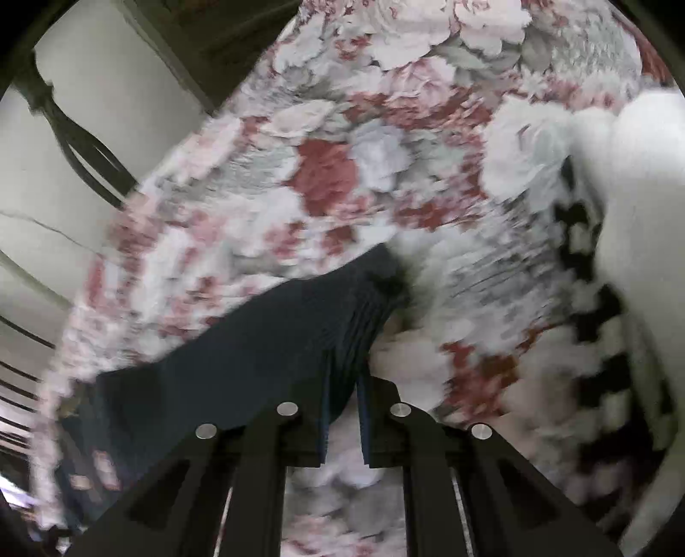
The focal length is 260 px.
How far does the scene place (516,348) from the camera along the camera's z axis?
10.6cm

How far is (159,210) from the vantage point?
0.232 meters

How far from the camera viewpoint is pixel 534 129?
0.389 ft

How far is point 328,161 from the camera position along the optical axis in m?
0.185

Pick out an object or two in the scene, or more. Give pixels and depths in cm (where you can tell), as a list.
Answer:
- bedpost (81, 137)
- bedspread (334, 171): 18.0 cm
- white garment (642, 239)

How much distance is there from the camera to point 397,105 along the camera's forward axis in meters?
0.175

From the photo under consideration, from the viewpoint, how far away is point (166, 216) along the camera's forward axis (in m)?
0.227

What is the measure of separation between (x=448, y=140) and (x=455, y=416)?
0.170 m

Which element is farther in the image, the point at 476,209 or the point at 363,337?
the point at 476,209

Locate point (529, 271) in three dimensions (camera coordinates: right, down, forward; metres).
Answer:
(0.099, -0.011, 0.116)

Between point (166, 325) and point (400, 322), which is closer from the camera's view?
point (400, 322)

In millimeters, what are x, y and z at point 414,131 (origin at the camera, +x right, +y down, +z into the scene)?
(51, -116, 163)

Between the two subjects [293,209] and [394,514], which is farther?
[293,209]

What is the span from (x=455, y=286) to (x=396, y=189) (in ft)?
0.240

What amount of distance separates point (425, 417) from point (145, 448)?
0.234 meters

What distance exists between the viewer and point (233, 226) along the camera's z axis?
0.631 ft

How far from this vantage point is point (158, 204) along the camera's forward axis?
23.5 cm

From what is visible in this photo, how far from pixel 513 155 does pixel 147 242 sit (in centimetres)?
34.0
